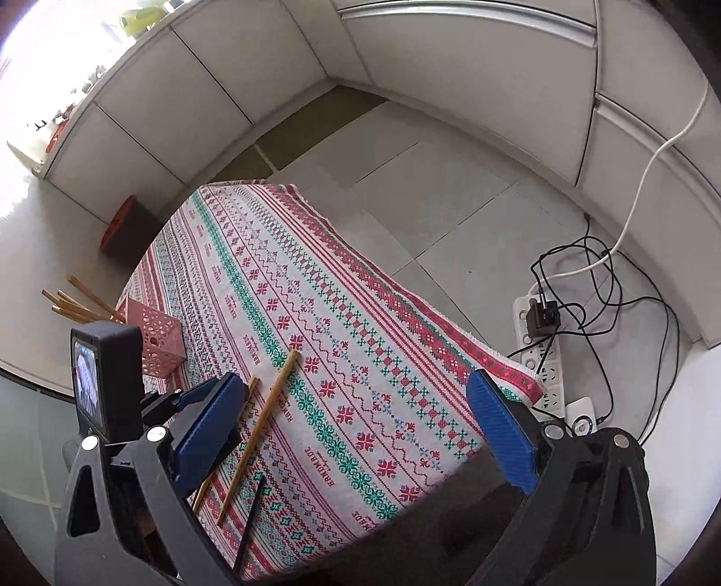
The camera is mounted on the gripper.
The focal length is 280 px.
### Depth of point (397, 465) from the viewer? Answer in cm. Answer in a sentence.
I'd estimate 18.4 centimeters.

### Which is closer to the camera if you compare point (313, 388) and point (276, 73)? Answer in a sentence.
I'd say point (313, 388).

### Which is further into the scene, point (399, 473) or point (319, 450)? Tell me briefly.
Looks like point (319, 450).

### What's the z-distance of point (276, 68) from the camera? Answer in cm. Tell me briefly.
81.2 centimeters from the camera.

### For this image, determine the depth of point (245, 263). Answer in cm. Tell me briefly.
About 33.7 centimeters from the camera.

